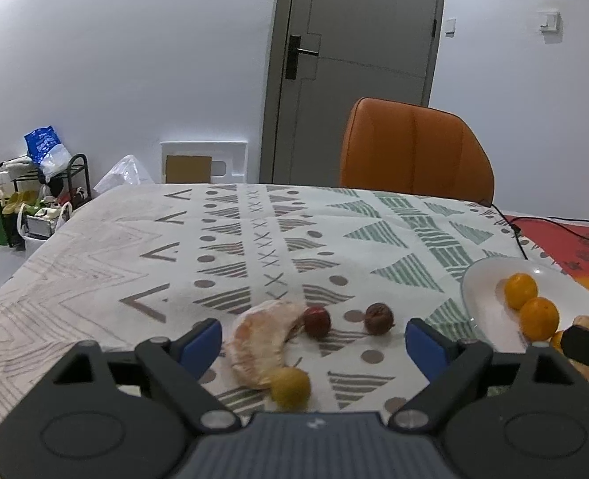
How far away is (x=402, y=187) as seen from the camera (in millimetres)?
825

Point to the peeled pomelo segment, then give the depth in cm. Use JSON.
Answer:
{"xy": [261, 347], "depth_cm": 21.8}

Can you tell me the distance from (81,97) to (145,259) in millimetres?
1692

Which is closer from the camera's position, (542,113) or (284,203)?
(284,203)

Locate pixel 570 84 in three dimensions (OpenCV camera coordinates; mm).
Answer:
(885, -515, 696)

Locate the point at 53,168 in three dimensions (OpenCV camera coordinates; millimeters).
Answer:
(-1266, -373, 1351)

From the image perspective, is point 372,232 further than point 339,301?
Yes

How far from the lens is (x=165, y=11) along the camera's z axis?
1.278 m

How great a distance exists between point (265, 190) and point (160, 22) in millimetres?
1438

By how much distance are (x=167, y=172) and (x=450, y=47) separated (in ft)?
5.343

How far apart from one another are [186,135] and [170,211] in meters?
1.344

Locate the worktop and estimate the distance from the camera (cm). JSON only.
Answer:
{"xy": [96, 268], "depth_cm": 29.2}

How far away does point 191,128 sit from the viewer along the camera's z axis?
1593mm

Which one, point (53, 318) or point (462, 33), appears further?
point (462, 33)

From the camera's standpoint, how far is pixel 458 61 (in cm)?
132.1

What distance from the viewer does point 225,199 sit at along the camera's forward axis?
471 mm

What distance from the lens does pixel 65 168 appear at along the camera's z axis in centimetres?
144.3

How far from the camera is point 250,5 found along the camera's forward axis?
4.345 feet

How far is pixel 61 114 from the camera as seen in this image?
142.2 cm
